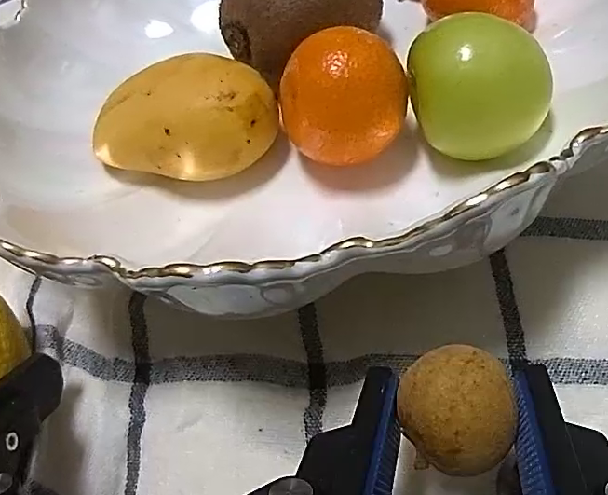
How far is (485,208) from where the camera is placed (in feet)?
0.342

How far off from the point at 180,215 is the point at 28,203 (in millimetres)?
56

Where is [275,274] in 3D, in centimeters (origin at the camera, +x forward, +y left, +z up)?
(11.3, 0.6, -0.5)

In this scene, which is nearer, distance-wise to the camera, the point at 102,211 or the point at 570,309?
the point at 570,309

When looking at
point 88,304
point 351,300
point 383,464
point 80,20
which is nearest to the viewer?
point 383,464

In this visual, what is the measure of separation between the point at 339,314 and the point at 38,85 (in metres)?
0.165

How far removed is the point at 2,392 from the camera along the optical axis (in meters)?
0.143

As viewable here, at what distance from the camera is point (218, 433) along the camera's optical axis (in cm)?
16.5

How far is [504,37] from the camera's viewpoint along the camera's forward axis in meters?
0.158

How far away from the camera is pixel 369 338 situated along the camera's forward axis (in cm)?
17.1

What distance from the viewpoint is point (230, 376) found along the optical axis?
0.174 m

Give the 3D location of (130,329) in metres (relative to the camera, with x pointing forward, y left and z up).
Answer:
(0.191, 0.061, -0.028)

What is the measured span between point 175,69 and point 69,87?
0.077m

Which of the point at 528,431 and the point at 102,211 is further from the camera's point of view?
the point at 102,211

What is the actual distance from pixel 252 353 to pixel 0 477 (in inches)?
3.49

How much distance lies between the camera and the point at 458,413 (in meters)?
0.099

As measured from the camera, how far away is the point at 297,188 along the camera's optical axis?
0.657ft
